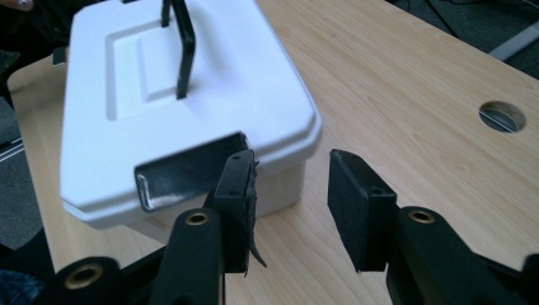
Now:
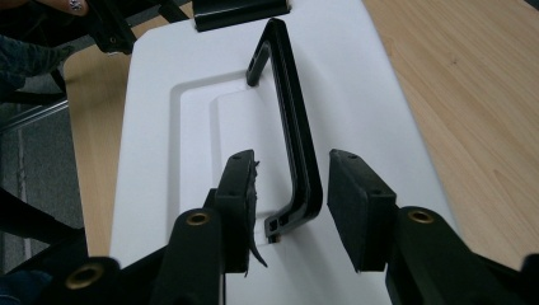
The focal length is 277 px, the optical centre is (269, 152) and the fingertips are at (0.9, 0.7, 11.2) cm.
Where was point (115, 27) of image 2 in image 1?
[57, 20]
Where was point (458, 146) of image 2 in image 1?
[342, 87]
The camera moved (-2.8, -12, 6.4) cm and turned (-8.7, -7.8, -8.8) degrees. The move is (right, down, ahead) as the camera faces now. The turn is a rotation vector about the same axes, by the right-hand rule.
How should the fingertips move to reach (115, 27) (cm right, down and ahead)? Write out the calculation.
In image 1: (57, 20)
Lens distortion: small
Without the rotation = (57, 20) rotated by (8.7, 7.8, 8.8) degrees = (120, -51)
Disparity in y = -51 − 27 = -78 px
Pixels from centre = -51 − 152 = -203 px
Depth = (focal length × move down − pixels from centre × move ahead) / disparity = (277 × (-12) − (-203) × 6.4) / (-78) = (-3324 − (-1299.2)) / (-78) = -2024.8 / (-78) = 26.0 cm
Right of the camera ≈ -14.6 cm
Down from the camera ≈ -11.8 cm
Offset = (right, down, depth) − fingertips = (-14.6, -11.8, 26.0) − (0.9, 0.7, 11.2) = (-15.5, -12.5, 14.8) cm
Would closing now pinch that exact spot? no
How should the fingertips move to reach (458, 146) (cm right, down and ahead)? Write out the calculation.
In image 1: (342, 87)
Lens distortion: small
Without the rotation = (342, 87) rotated by (8.7, 7.8, 8.8) degrees = (402, 53)
Disparity in y = 53 − 146 = -93 px
Pixels from centre = 53 − 152 = -99 px
Depth = (focal length × move down − pixels from centre × move ahead) / disparity = (277 × (-12) − (-99) × 6.4) / (-93) = (-3324 − (-633.6)) / (-93) = -2690.4 / (-93) = 28.9 cm
Right of the camera ≈ 19.9 cm
Down from the camera ≈ -0.6 cm
Offset = (right, down, depth) − fingertips = (19.9, -0.6, 28.9) − (0.9, 0.7, 11.2) = (19.0, -1.3, 17.7) cm
Would closing now pinch that exact spot? no
